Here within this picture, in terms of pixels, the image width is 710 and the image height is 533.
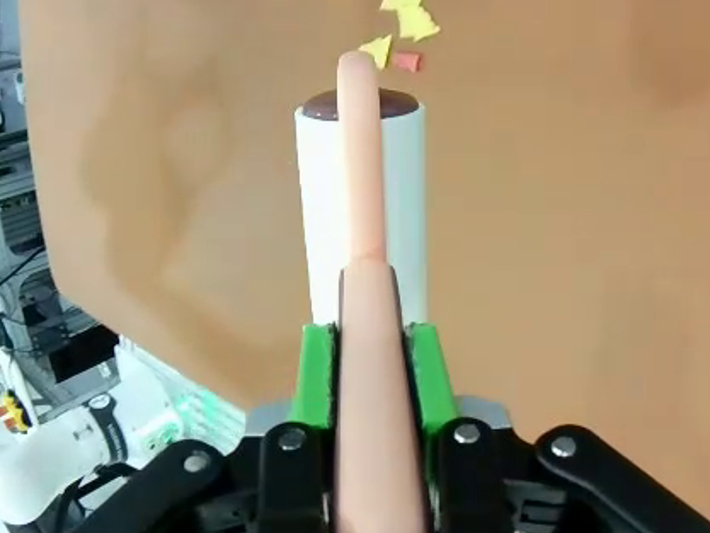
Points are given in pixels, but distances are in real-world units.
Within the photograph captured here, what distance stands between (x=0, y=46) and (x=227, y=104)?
11.355ft

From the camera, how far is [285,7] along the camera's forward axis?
510 mm

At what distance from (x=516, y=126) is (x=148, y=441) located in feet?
2.871

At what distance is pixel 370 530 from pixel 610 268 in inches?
13.15

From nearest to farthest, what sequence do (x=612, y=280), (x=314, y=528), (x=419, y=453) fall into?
(x=314, y=528) < (x=419, y=453) < (x=612, y=280)

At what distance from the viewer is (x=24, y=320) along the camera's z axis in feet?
6.316

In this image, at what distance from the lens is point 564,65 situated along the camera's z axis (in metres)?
0.367

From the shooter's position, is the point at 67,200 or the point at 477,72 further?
the point at 67,200

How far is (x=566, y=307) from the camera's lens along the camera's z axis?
0.421 meters

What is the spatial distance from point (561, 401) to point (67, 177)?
800 mm

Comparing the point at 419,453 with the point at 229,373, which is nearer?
the point at 419,453

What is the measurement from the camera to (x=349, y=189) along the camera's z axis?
0.177 m

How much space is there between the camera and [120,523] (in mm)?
99

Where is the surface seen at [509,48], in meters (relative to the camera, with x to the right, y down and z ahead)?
(0.104, -0.146, 0.388)

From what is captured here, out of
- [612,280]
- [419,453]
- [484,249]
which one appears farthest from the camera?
[484,249]

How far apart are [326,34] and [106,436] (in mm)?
788

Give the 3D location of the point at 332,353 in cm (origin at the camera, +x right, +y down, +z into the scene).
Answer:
(-0.6, 2.2, 15.2)

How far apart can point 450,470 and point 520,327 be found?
1.186 feet

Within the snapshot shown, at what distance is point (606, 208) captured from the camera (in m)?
0.379

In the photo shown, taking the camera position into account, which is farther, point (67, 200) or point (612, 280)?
point (67, 200)

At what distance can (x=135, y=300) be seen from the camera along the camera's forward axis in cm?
85.7

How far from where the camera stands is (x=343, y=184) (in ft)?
0.593

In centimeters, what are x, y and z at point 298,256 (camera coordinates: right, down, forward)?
(-5.4, -1.0, 59.2)
